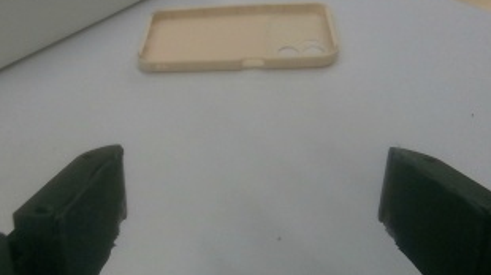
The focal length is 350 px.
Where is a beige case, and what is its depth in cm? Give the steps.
Location: (239, 38)
Edges: (144, 40), (334, 35)
Size in the image = sqrt((334 - 144)^2 + (40 - 35)^2) = 190 px
Physical size: about 16.7 cm
Depth = focal length * physical size / size in the image = 350 * 16.7 / 190 = 30.8 cm
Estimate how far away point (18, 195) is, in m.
0.225
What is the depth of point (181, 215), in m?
0.206
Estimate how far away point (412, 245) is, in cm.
8.4
